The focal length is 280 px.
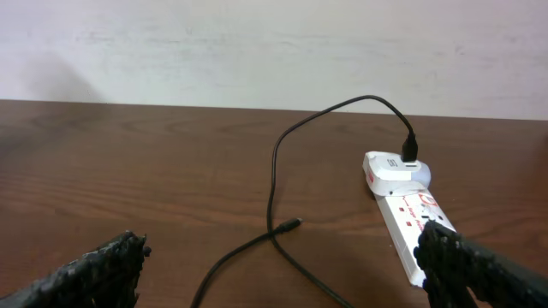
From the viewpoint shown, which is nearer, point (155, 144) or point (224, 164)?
point (224, 164)

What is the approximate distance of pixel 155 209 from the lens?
34.2cm

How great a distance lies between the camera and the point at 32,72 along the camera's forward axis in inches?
23.71

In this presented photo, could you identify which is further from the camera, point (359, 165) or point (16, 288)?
point (359, 165)

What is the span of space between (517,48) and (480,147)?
212 millimetres

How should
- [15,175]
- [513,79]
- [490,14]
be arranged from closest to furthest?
[15,175]
[490,14]
[513,79]

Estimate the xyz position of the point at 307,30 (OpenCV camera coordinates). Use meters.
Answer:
(0.069, -0.232, 0.525)

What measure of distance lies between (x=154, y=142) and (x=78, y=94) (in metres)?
0.29

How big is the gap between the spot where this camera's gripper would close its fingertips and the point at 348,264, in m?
0.21

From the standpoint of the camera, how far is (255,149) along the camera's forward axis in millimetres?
465

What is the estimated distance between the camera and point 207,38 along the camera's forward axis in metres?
0.54

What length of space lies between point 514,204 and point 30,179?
657 mm

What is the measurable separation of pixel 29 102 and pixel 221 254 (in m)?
0.65

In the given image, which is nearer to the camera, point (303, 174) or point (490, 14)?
point (303, 174)

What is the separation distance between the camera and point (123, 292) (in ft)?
0.27

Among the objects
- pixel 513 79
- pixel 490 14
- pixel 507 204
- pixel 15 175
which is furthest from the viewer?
pixel 513 79

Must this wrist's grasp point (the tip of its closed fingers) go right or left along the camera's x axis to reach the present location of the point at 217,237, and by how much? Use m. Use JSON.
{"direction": "left", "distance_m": 0.060}

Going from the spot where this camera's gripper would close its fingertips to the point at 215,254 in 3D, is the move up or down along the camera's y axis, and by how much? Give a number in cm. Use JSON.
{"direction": "down", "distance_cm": 7.1}

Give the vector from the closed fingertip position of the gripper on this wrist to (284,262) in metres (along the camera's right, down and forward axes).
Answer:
(0.014, 0.076, 0.186)

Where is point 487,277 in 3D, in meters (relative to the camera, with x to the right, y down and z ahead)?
(0.051, 0.029, 0.065)

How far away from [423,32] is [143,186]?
549mm

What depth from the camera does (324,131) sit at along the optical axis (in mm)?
522

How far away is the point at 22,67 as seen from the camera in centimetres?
59.8

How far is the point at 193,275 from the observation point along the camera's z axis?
0.27 meters

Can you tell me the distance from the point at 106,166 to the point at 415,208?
429 mm

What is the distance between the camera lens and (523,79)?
0.54m

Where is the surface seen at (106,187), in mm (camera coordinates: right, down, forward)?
(-225, 48, 377)
